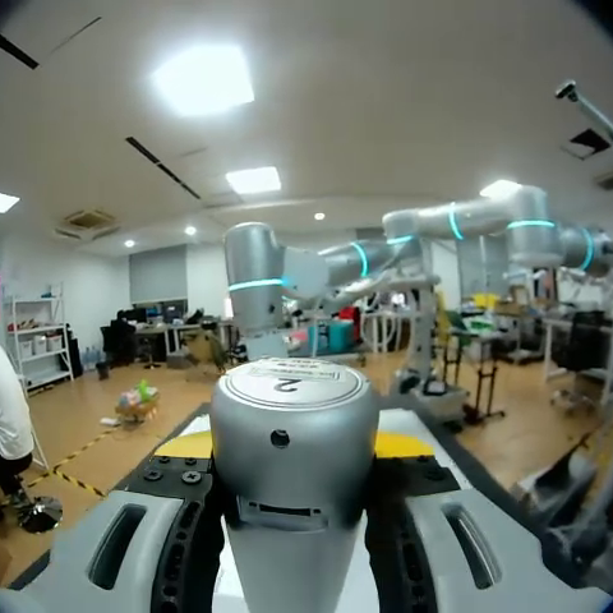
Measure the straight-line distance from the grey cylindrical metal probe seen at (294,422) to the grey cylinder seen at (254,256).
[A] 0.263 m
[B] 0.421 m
B
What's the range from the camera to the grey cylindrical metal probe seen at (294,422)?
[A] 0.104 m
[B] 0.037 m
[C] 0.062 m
C
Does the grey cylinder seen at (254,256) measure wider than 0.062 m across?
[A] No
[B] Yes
B
